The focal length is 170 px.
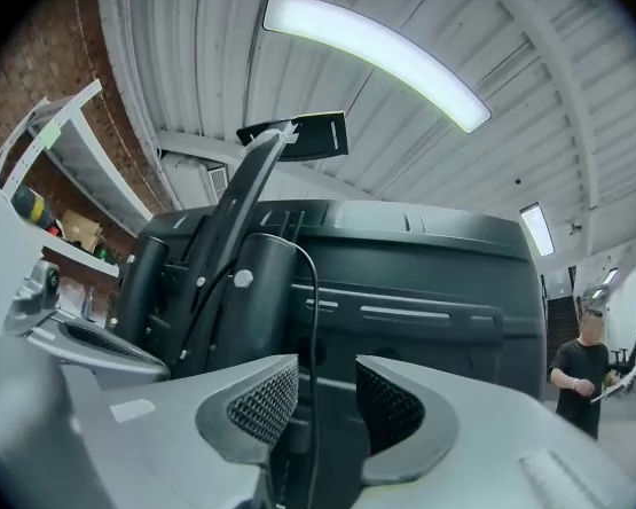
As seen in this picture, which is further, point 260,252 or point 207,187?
point 207,187

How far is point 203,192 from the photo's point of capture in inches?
69.87

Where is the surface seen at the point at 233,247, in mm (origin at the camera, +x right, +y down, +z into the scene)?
(-102, -10, 198)

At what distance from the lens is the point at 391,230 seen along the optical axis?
0.278 metres

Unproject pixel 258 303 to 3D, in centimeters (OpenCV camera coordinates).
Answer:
(-4.2, 3.4, 11.5)

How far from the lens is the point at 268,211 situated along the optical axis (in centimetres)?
35.2

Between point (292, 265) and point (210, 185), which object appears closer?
point (292, 265)

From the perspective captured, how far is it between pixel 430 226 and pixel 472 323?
20.7cm

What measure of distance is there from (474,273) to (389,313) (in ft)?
0.651

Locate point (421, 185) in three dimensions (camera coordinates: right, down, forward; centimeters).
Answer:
(102.7, -71.7, 153.4)

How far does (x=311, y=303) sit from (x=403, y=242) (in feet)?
0.616

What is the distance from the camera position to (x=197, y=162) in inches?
58.95

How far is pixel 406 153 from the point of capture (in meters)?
1.284

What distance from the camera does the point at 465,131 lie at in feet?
2.240

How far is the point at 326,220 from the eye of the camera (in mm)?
317

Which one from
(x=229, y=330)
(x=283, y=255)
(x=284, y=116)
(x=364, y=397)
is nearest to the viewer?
(x=364, y=397)

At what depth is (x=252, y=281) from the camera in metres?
0.118

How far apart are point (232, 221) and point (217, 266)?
6.1 centimetres

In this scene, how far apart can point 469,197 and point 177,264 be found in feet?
7.462

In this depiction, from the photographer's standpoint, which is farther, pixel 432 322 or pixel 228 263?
pixel 228 263

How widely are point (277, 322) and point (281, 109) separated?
1.611m

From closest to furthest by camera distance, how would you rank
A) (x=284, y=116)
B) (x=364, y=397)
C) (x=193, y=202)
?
(x=364, y=397) → (x=284, y=116) → (x=193, y=202)

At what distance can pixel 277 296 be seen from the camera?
0.124 metres
